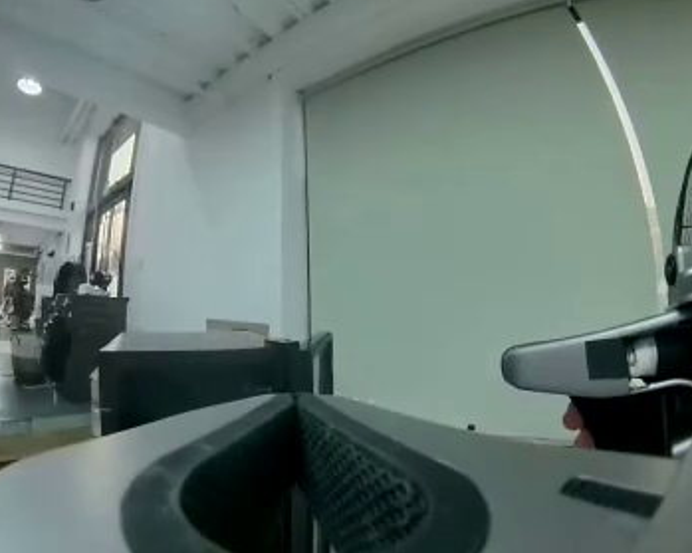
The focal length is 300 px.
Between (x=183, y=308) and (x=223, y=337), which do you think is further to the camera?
(x=183, y=308)

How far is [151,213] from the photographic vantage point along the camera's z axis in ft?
8.590

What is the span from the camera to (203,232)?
2.151 m

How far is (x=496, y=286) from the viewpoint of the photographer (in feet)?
4.761

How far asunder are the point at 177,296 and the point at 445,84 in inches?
98.58

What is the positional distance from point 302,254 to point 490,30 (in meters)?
1.859

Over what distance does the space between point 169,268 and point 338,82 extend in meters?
2.085

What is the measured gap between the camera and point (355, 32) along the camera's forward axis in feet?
5.190

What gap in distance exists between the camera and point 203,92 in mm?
2196

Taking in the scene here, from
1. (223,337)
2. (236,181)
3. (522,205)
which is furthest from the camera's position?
(236,181)

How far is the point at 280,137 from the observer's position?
1834 millimetres

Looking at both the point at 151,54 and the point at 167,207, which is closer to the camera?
the point at 151,54

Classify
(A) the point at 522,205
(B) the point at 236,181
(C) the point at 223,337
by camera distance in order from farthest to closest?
(B) the point at 236,181, (A) the point at 522,205, (C) the point at 223,337

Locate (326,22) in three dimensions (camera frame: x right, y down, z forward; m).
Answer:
(-0.072, -1.656, 1.580)

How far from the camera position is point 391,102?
1.733 metres

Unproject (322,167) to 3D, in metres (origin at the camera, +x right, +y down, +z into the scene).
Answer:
(-0.149, -0.739, 1.948)

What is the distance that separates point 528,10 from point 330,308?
2.229m

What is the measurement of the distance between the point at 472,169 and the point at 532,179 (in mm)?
306

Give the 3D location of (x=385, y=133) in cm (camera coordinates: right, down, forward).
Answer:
(26.4, -87.4, 174.5)

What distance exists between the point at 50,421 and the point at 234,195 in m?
2.059

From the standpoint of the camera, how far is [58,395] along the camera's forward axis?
1670mm

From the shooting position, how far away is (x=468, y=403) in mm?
1485

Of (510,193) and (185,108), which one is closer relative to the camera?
(510,193)
